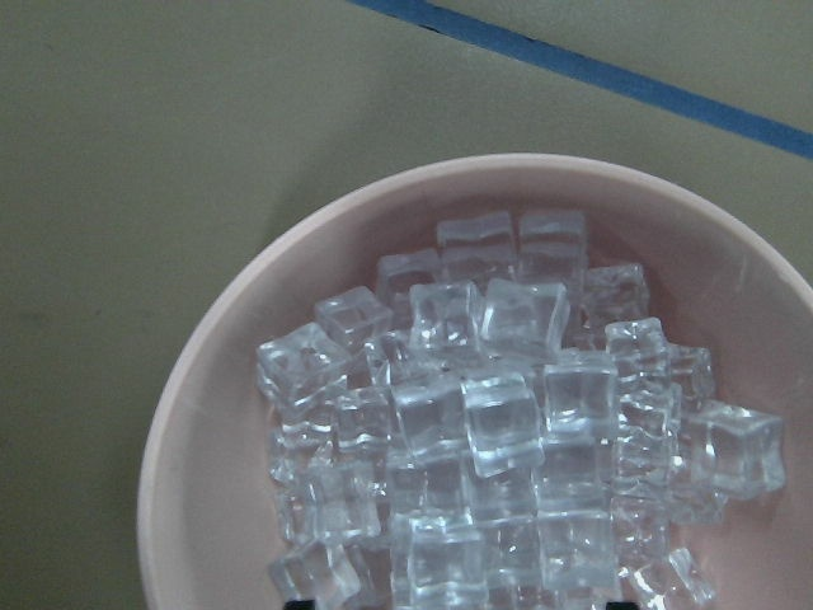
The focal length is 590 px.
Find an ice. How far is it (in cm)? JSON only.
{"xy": [503, 431], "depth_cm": 19.3}
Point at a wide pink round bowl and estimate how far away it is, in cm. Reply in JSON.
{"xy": [727, 295], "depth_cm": 17.7}
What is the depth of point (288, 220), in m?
0.249
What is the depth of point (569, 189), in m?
0.164
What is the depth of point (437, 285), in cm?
19.1
